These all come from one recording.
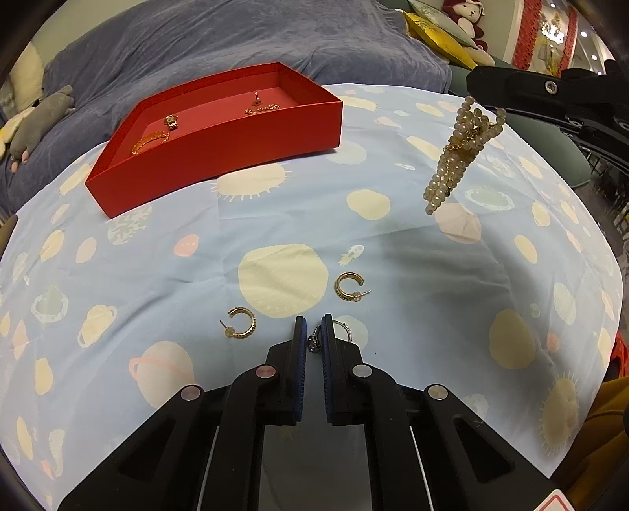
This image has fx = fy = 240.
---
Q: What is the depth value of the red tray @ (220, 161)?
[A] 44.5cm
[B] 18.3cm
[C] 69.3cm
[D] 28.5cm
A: [B] 18.3cm
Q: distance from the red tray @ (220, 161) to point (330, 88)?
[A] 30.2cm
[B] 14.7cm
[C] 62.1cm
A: [A] 30.2cm
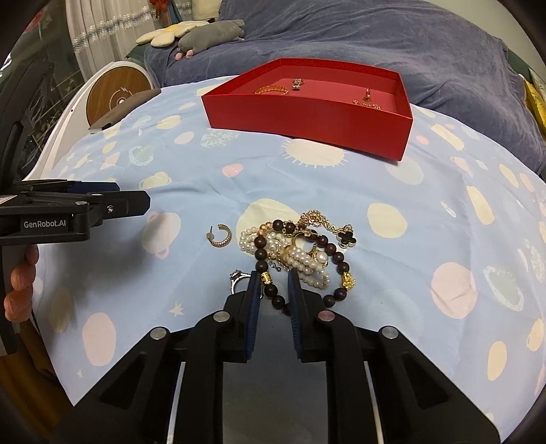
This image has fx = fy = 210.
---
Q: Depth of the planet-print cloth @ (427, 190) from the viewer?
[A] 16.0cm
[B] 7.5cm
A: [A] 16.0cm
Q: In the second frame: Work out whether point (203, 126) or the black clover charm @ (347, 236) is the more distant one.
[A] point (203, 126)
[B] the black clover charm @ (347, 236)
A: [A] point (203, 126)
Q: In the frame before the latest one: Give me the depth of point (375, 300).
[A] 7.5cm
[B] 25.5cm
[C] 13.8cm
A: [C] 13.8cm
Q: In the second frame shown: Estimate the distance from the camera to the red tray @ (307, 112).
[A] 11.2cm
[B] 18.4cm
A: [B] 18.4cm
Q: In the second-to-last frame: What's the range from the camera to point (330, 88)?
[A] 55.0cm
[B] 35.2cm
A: [B] 35.2cm
